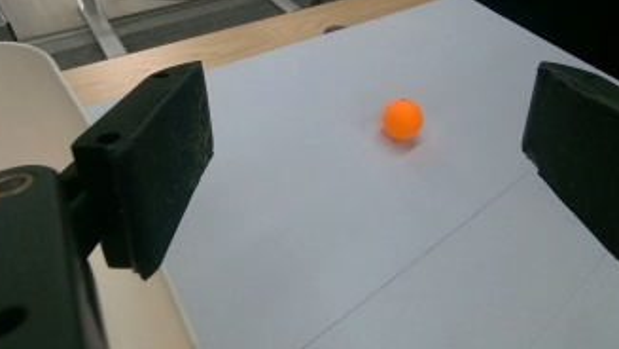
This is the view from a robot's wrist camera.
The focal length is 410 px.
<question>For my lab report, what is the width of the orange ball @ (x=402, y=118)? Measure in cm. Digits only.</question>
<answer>3.6</answer>
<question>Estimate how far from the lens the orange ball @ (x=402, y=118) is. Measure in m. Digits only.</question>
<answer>0.393</answer>
